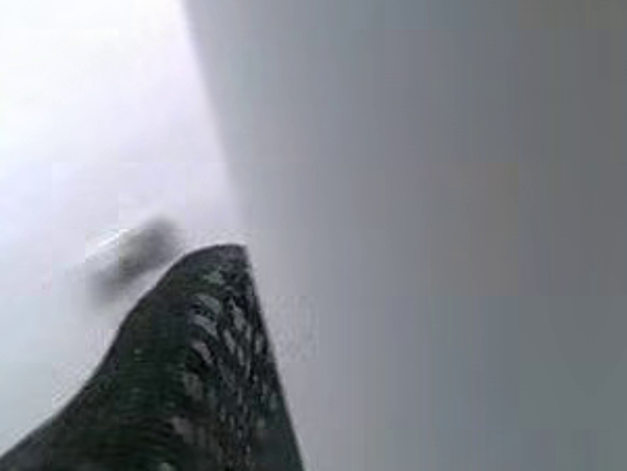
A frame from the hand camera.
- I need to know which is nearer the camera, the point at 467,48 or the point at 161,342.
Options: the point at 161,342 | the point at 467,48
- the point at 467,48
- The point at 126,342 vs the point at 325,121, which is nearer the lens?
Options: the point at 325,121 | the point at 126,342
- the point at 325,121
- How far into the scene is the point at 153,430, counting from the camera?
Options: 64 millimeters | 121 millimeters
- 64 millimeters
- Estimate the distance that separates the point at 280,101 and the point at 161,342.
Options: 28 millimeters | 54 millimeters
- 28 millimeters
